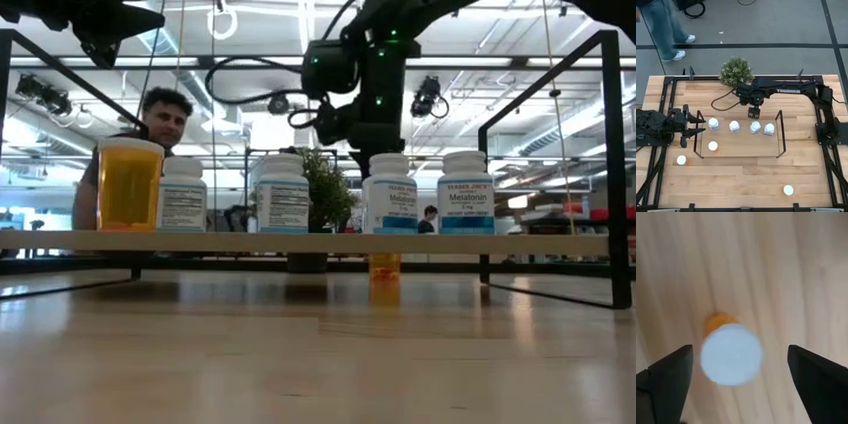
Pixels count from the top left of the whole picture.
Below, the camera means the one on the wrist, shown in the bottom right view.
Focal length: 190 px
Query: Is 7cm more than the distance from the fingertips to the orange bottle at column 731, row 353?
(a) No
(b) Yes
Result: (b)
